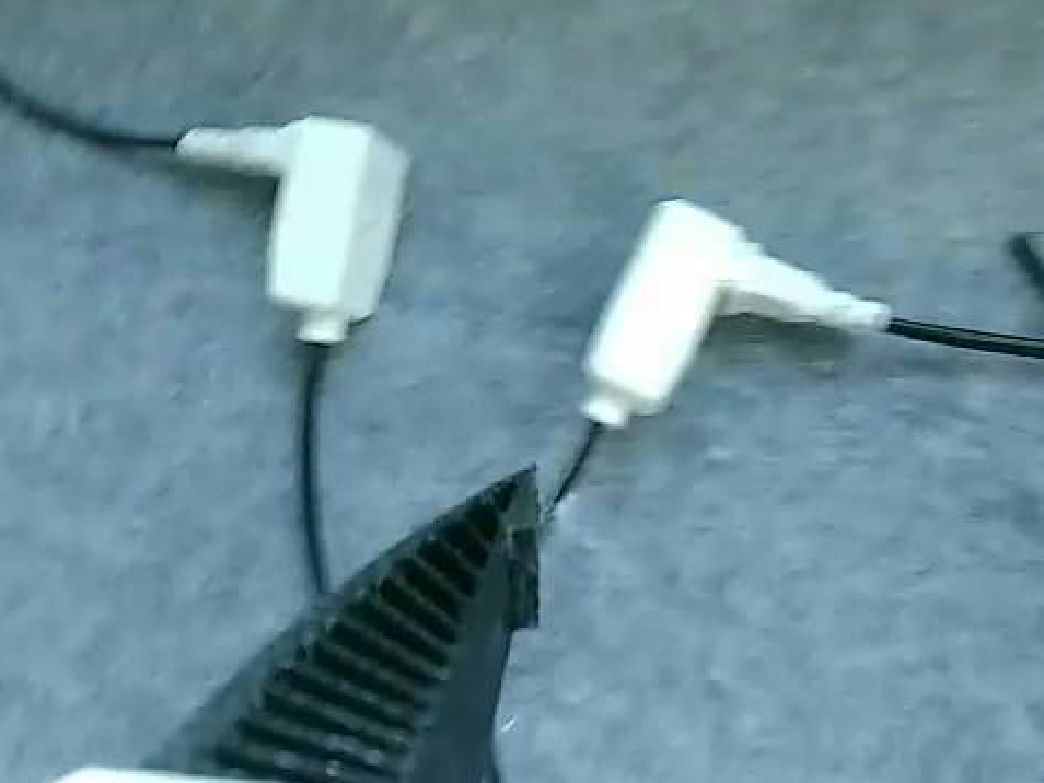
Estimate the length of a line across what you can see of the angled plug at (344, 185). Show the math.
Physical size ≈ 4.1 cm
Opposite edges: (272, 231), (401, 150)
Size in the image = √((401 − 272)² + (231 − 150)²) = 152 px
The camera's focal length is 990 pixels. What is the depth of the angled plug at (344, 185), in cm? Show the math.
Depth = focal length × physical size / size in the image = 990 × 4.1 / 152 = 26.7 cm
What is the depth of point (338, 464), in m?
0.271
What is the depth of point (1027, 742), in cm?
24.4
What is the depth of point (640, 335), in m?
0.234
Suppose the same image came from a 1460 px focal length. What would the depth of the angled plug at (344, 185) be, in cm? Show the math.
Depth = focal length × physical size / size in the image = 1460 × 4.1 / 152 = 39.4 cm
